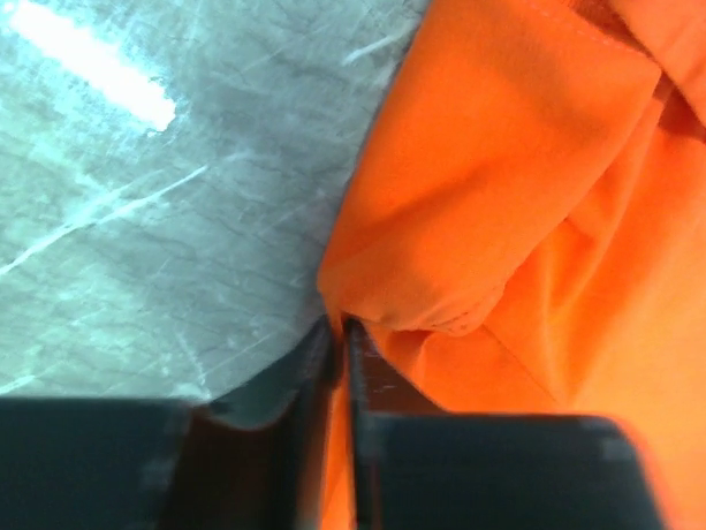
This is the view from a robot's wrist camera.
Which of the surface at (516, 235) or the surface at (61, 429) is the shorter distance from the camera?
surface at (61, 429)
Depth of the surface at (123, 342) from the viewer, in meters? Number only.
0.156
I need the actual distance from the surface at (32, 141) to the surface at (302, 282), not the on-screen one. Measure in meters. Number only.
0.086
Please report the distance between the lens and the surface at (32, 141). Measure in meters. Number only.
0.118
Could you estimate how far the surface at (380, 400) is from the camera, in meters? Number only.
0.080
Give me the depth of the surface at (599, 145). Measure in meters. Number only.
0.135
